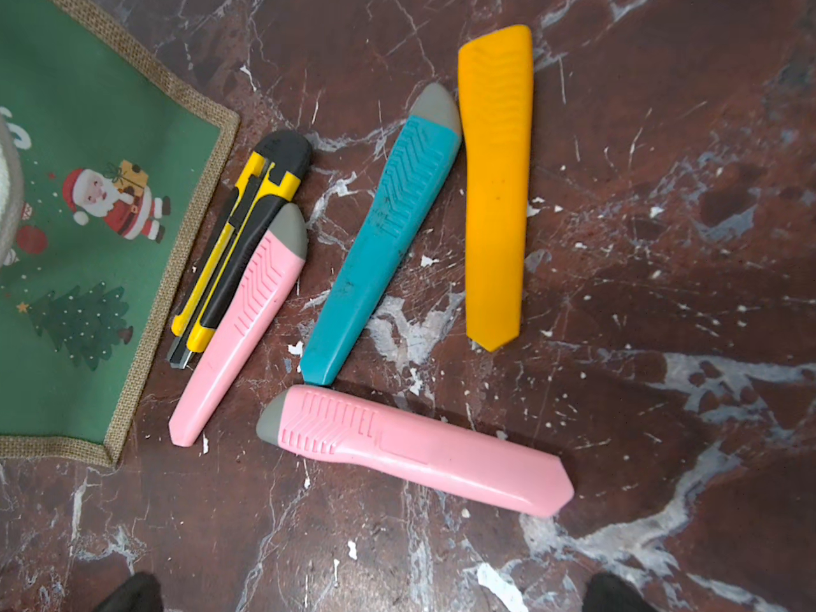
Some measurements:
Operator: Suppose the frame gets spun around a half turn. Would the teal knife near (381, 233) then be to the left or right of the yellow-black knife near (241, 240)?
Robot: Left.
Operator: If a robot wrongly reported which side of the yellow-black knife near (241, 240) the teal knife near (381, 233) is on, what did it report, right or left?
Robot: Left.
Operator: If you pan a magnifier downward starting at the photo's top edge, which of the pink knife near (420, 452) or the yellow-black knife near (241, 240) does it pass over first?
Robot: The yellow-black knife.
